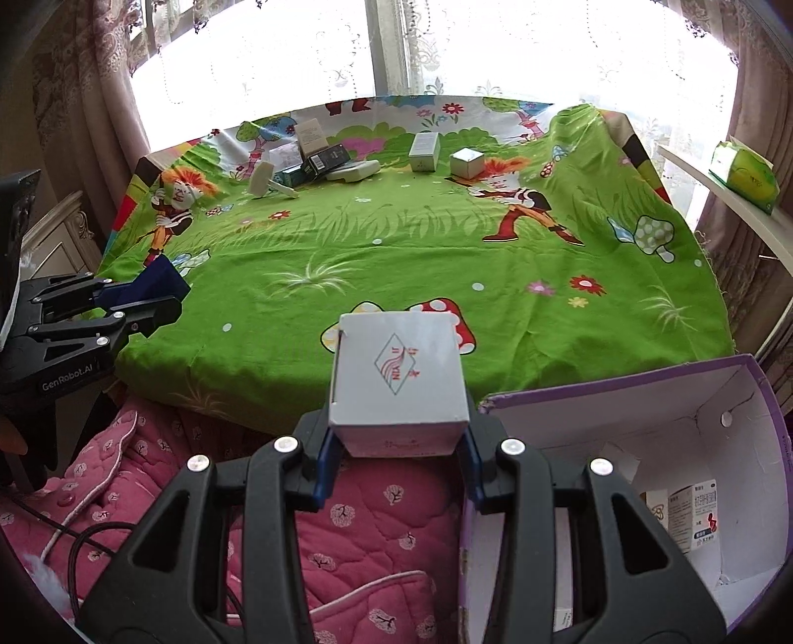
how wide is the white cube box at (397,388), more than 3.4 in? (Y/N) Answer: N
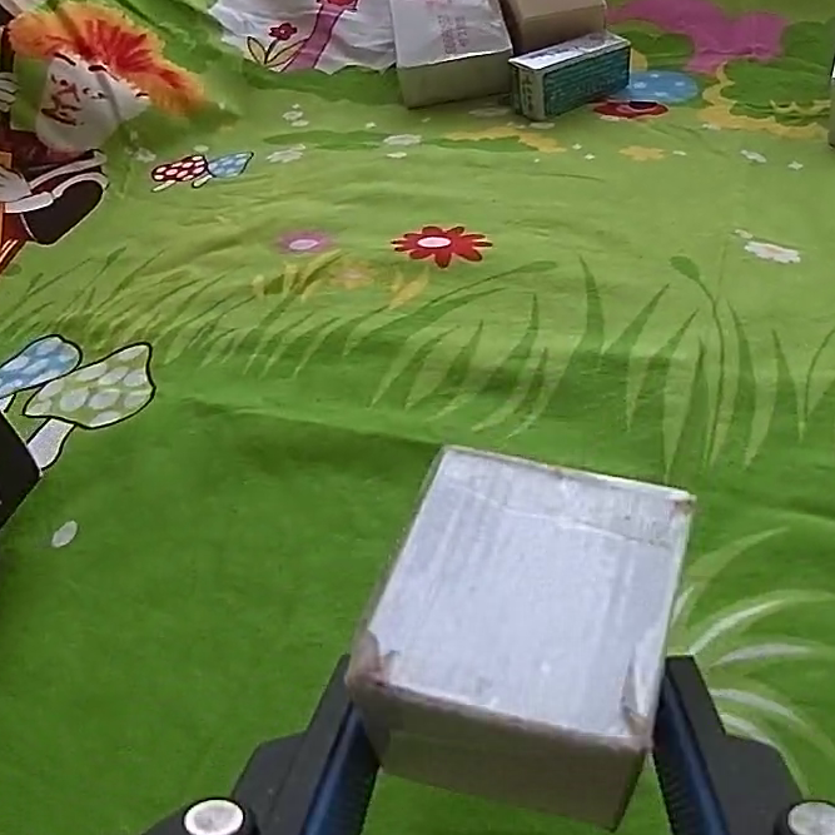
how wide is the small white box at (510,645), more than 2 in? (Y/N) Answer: N
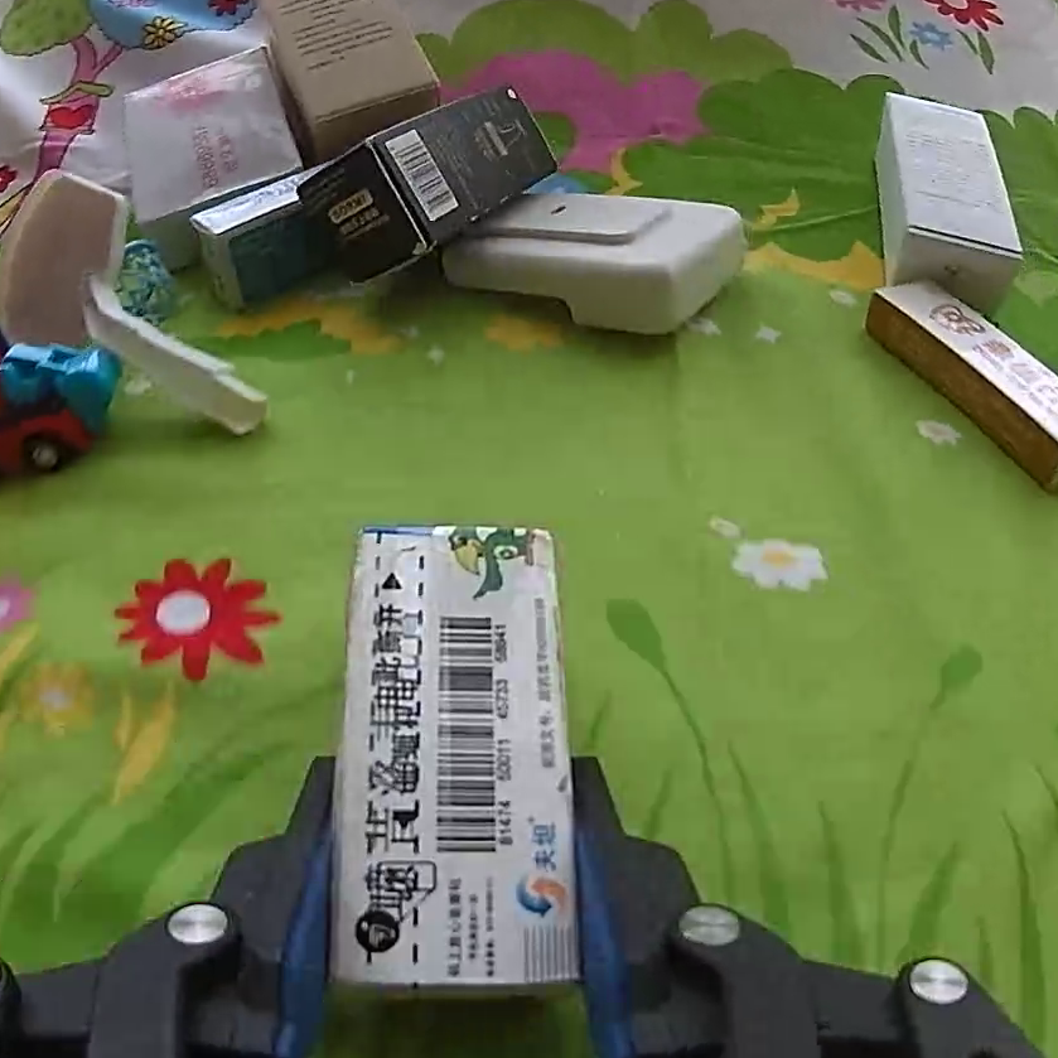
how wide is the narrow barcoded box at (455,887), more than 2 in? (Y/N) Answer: N
